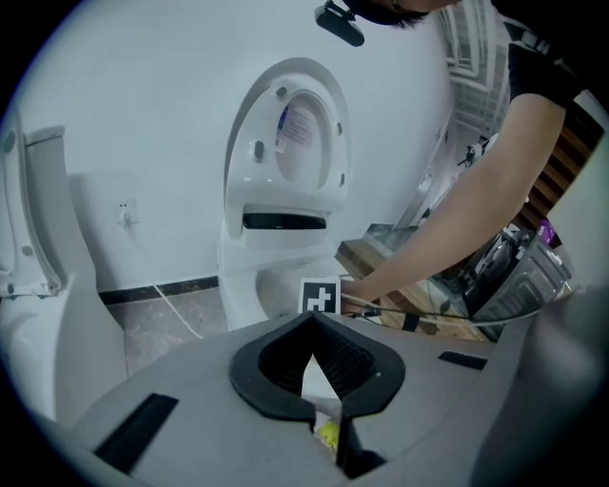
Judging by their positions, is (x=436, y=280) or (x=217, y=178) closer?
(x=217, y=178)

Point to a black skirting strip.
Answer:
(162, 287)

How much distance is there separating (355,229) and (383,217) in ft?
1.656

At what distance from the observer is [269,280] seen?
0.498m

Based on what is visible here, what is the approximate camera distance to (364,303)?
0.240 metres

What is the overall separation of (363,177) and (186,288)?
1.233m

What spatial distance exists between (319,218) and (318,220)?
1.1cm

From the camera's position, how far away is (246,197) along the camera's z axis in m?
0.305

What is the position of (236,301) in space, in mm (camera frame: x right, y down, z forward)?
(-153, 129, 281)

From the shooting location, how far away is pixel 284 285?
0.529m

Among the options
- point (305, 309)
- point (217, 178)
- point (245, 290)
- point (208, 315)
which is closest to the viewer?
point (305, 309)

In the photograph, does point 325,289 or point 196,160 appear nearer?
point 325,289

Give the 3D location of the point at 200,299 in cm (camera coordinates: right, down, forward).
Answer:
(-52.2, 27.7, 58.2)

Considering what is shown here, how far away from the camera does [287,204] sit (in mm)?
382

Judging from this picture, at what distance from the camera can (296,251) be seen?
0.453 m

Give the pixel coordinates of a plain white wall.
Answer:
(142, 114)

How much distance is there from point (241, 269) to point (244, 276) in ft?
0.061

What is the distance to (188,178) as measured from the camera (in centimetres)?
35.6

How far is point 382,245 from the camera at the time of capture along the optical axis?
1.333 metres
